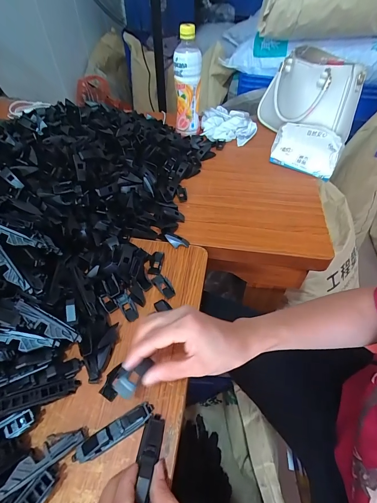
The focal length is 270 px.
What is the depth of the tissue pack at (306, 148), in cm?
59.1
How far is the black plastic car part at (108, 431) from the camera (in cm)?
27.5
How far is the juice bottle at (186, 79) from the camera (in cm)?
64.2
